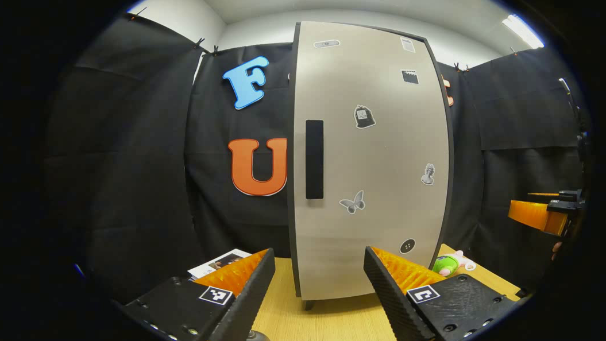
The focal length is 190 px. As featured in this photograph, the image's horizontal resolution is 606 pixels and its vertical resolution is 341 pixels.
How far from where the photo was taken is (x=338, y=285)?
36.4 cm

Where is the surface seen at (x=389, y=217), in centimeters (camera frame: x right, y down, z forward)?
(18.0, 11.3, 34.5)

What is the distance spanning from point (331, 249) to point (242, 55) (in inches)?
44.92

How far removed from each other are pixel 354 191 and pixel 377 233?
12.3cm

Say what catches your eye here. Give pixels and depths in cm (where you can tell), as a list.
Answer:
- tall beige cabinet (370, 157): 33.9 cm
- green plush toy (448, 262): 40.8 cm
- table (330, 329)

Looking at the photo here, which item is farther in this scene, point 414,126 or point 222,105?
point 222,105

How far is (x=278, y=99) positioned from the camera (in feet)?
2.758

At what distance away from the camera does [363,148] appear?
33.8 centimetres

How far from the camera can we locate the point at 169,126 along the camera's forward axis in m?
0.693

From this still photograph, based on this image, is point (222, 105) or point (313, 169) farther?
point (222, 105)

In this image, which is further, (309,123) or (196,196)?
(196,196)

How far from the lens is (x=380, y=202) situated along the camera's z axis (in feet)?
1.128

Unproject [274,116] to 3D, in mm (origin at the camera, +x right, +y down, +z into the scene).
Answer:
(-139, -293, 838)

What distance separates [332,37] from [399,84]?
0.685ft

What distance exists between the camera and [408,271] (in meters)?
0.094

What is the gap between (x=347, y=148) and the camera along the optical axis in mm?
340

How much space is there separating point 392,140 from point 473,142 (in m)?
1.016

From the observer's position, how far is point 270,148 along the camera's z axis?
83.0cm
